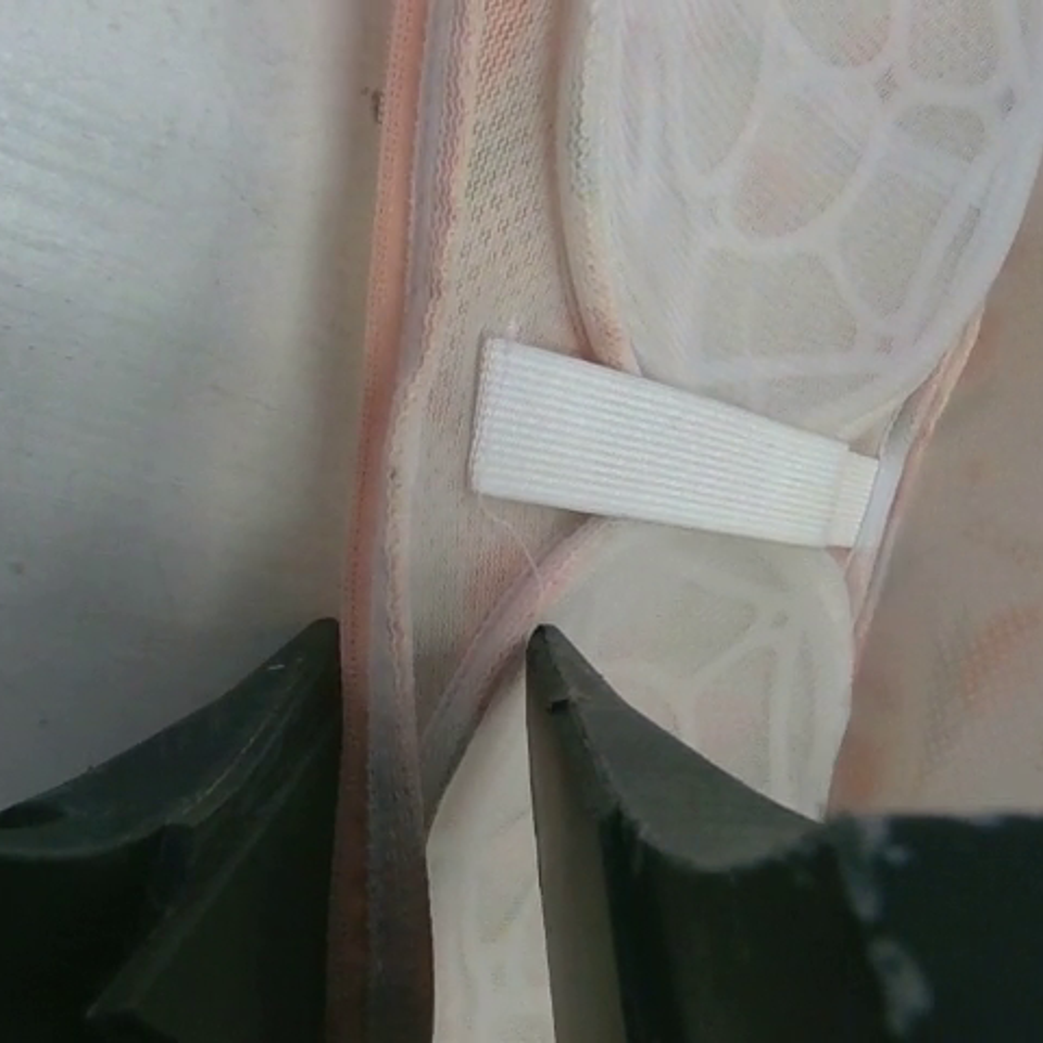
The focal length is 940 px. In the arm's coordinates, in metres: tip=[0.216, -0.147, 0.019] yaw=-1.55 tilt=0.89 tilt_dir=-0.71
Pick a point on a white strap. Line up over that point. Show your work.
White strap: pixel (598, 444)
Where the gripper would land: (436, 640)
Offset right in the image ≈ 0.028 m
Offset up in the image ≈ 0.029 m
Image right, in the arm's axes = (cos(yaw), sin(yaw)) = (cos(-1.55), sin(-1.55)) = (0.021, -1.000)
Image up, in the arm's axes = (-sin(yaw), cos(yaw)) = (1.000, 0.021)
Move = offset right × image right + offset up × image up = 0.028 × (0.021, -1.000) + 0.029 × (1.000, 0.021) = (0.030, -0.027) m
New position = tip + move = (0.216, -0.147) + (0.030, -0.027) = (0.246, -0.174) m
Length of the move = √(0.030² + (-0.027)²) = 0.040 m
Lined up to begin with (within 0.02 m)? 0.040 ≥ 0.02, so no
